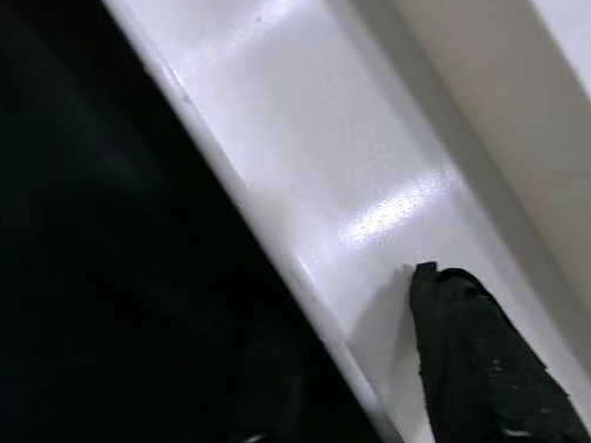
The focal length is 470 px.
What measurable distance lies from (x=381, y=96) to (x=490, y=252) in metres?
0.047

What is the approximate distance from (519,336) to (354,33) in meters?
0.090

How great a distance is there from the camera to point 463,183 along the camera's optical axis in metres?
0.114

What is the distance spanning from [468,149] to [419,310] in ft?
0.145

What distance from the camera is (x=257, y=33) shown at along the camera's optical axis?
120mm

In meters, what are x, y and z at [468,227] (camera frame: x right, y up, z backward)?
(0.042, -0.002, -0.113)

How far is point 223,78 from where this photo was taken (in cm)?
11.3

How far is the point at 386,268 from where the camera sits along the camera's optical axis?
0.357ft

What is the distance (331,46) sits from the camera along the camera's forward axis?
0.118m

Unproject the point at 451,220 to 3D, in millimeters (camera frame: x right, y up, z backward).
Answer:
(37, 0, -112)

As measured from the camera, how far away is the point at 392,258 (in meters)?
0.109

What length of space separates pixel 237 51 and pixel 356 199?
1.82 inches

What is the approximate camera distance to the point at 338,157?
11.1cm

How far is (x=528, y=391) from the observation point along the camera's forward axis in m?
0.061

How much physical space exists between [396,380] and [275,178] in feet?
0.195

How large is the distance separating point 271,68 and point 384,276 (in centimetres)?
5.6

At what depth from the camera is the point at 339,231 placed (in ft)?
0.357

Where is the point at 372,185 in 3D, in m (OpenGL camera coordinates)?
(0.018, 0.008, -0.110)
